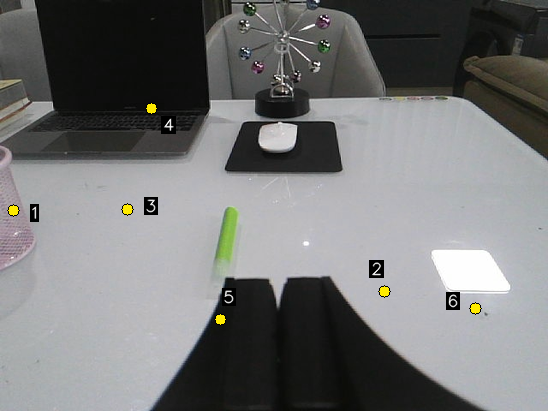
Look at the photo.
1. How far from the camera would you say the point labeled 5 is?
around 9.4 cm
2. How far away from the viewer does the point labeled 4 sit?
around 81.0 cm
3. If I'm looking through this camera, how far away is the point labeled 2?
around 36.9 cm
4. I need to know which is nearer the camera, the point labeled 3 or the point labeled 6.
the point labeled 6
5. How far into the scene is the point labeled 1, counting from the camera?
around 40.5 cm
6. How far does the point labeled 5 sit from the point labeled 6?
around 31.8 cm
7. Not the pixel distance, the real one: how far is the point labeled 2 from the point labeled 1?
around 35.4 cm
